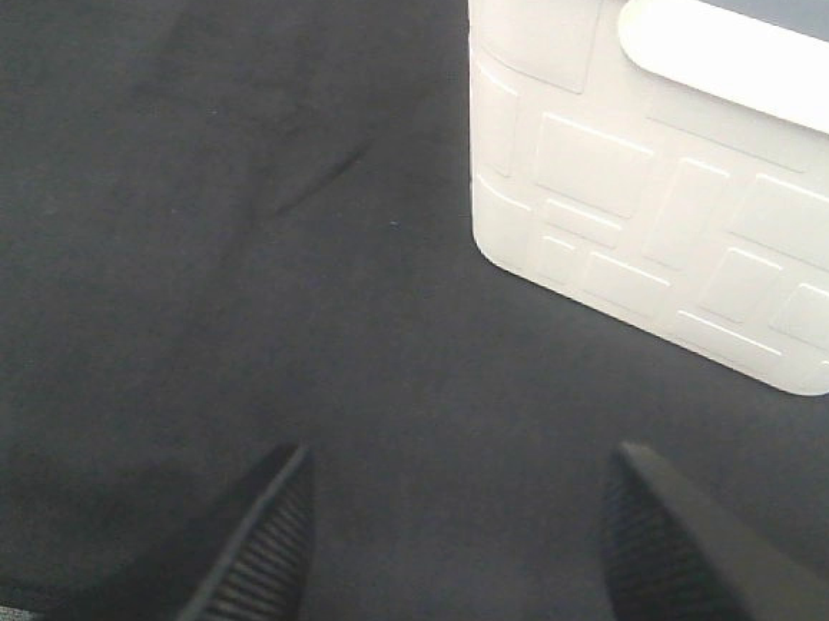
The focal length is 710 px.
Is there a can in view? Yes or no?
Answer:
no
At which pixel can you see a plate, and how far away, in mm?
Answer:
I can't find the plate in this picture.
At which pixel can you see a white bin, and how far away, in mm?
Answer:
column 687, row 206, 283mm
